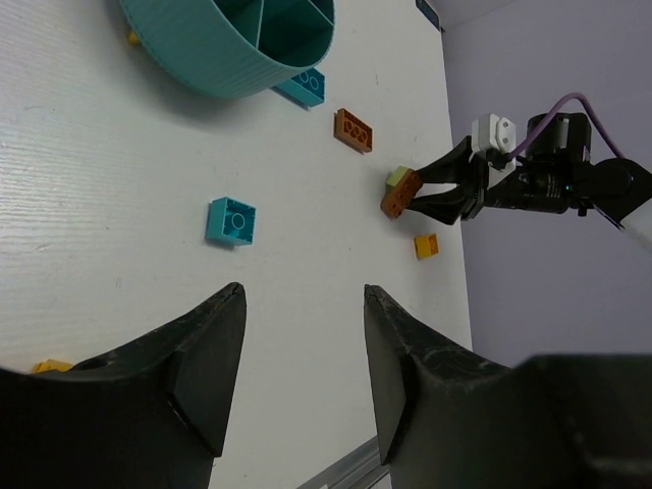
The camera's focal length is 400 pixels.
- If I crop a thin strip at a time from the left side, which of the small teal lego near [231, 218] or the orange lego near [354, 132] stays in the picture longer?
A: the small teal lego B: the orange lego
- B
- If a robot cleared objects in order of distance from the camera, farthest first, would the small teal lego near [231, 218] be cleared before the orange lego near [354, 132]?
A: no B: yes
- A
- If a rail moved the gripper sideways until it reached the orange lego near [354, 132], would it carry the gripper left or right in the camera image?
A: left B: right
- B
- Treating the image as a 2D array with row 0 at the bottom, is the small teal lego near [231, 218] in a higher-numbered row than the orange lego near [354, 132]?
A: yes B: no
- B
- If a loop walks image rows from top to bottom, which of the small teal lego near [231, 218] or the orange lego near [354, 132] does it hit first?
A: the small teal lego B: the orange lego
- B
